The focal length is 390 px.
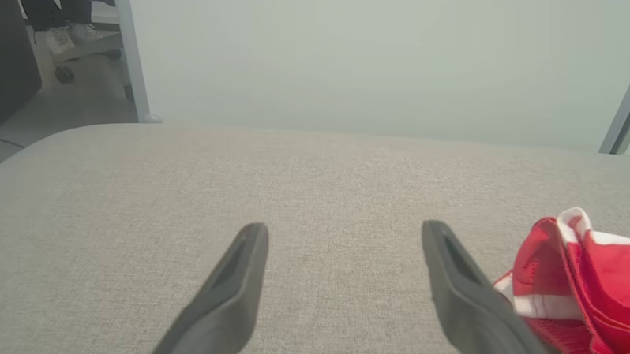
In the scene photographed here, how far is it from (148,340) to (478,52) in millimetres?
707

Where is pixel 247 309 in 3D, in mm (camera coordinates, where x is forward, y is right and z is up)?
(80, -14, -27)

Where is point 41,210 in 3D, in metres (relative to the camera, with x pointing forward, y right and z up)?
(0.326, -0.220, -0.028)

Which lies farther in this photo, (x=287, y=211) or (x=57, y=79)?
(x=57, y=79)

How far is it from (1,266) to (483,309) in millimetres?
319

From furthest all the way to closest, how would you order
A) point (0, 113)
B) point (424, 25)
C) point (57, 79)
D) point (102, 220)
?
point (57, 79), point (0, 113), point (424, 25), point (102, 220)

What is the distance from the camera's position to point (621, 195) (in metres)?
0.358

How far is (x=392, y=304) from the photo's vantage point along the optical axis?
0.241 m

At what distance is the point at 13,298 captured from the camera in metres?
0.247

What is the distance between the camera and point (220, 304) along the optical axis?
2.92 inches

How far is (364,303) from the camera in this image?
24.2cm

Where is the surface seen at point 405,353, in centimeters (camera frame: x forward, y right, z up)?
(21.2, 5.2, -10.2)

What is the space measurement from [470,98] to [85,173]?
657 millimetres

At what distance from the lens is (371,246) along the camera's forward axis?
0.286 meters

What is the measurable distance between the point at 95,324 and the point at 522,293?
248mm

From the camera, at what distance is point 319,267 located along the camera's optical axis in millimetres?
267

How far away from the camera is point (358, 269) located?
10.47 inches

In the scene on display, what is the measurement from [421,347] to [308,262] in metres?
0.096

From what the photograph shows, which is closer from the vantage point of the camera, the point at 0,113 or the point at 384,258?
the point at 384,258

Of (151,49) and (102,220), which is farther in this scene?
(151,49)

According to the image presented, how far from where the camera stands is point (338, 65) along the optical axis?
74.5 cm

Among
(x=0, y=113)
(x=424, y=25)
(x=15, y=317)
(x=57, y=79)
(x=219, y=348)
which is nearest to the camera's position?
(x=219, y=348)

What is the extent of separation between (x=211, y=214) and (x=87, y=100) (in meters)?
1.763
